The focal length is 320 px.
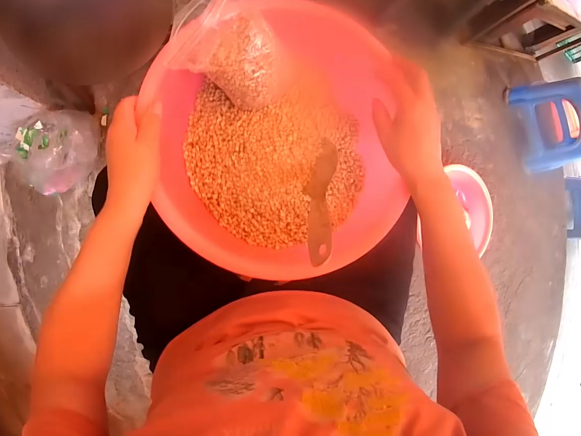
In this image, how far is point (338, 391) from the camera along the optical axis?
0.21 m

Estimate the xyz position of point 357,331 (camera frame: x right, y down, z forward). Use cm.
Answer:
(8.2, 13.3, 35.1)

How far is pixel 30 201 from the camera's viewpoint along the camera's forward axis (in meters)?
0.66

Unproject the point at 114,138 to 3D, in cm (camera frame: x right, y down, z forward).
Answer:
(-16.7, -7.8, 26.2)

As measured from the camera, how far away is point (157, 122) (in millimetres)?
288

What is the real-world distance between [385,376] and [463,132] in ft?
3.24

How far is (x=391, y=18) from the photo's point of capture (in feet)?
3.02

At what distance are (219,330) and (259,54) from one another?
1.019ft

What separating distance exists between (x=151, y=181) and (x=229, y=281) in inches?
7.42

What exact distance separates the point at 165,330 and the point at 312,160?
1.010 ft

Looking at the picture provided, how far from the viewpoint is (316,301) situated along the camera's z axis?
0.37 m

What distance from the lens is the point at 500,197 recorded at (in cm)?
98.9

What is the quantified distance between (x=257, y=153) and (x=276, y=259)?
4.91 inches

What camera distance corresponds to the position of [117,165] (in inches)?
10.26

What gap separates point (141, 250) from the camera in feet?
1.30

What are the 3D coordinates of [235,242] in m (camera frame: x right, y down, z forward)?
(-0.063, 0.028, 0.358)

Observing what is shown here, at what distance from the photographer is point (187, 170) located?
0.38 metres
